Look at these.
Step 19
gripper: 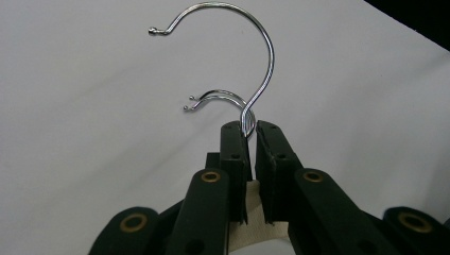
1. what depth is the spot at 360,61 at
Maybe 9.8 inches.
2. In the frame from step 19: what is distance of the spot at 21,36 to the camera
Around 7.0 inches.
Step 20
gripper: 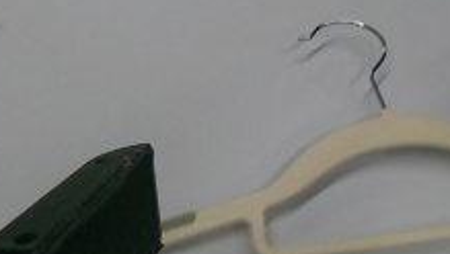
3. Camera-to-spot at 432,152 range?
Somewhere near 8.8 inches.
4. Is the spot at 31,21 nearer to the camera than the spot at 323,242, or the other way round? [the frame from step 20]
The nearer one is the spot at 323,242.
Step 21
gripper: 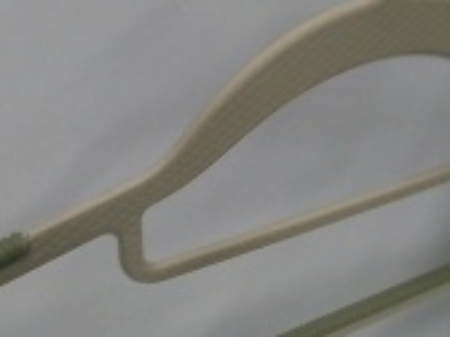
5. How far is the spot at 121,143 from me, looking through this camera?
11.8 inches or so.
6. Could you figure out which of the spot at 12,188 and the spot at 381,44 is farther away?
I'd go with the spot at 12,188.
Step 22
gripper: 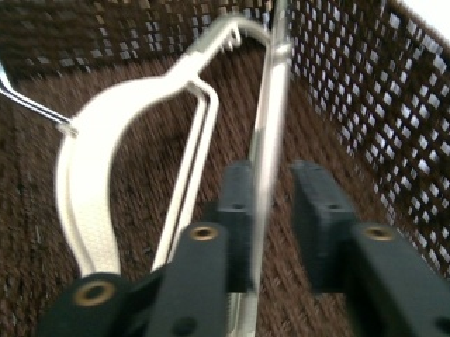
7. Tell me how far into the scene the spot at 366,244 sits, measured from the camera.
I'd say 2.6 inches.
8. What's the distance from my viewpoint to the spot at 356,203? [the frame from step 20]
About 8.2 inches.
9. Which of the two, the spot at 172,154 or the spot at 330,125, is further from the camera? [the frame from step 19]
The spot at 330,125.
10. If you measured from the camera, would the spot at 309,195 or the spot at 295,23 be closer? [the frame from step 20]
Going with the spot at 309,195.
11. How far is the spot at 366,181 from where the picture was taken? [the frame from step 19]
I'd estimate 6.9 inches.
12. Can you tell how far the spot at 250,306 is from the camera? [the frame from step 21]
Approximately 9.9 inches.
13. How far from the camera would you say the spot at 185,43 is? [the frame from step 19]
The camera is 8.3 inches from the spot at 185,43.
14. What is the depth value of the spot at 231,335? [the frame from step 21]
The spot at 231,335 sits about 9.4 inches away.
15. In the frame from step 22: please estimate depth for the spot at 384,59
About 8.2 inches from the camera.
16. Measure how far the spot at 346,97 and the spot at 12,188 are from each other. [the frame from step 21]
Just about 7.7 inches.
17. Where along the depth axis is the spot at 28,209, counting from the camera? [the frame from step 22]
About 8.4 inches from the camera.
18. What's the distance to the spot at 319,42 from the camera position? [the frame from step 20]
Close to 11.2 inches.
